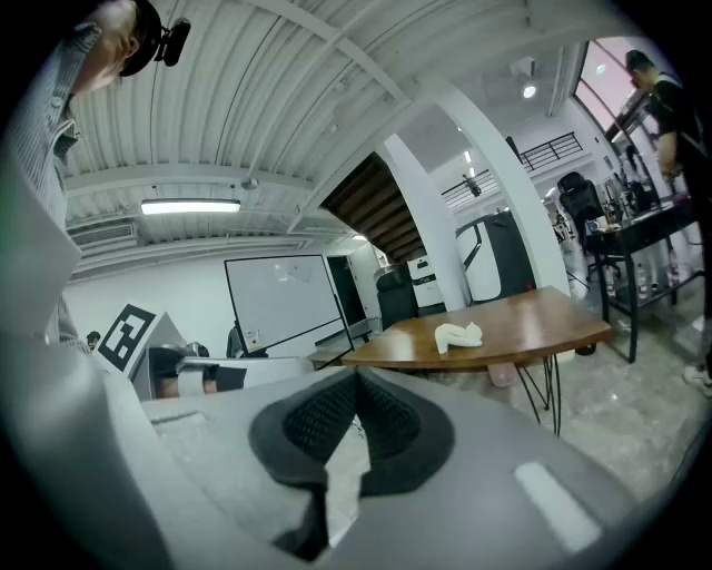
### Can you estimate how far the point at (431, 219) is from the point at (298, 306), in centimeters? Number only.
183.4

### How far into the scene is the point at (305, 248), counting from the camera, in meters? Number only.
3.871

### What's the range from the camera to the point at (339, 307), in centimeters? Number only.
217.0

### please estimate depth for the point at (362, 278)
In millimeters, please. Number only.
4416

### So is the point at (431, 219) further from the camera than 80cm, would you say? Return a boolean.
true

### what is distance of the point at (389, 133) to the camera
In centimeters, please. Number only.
154.1

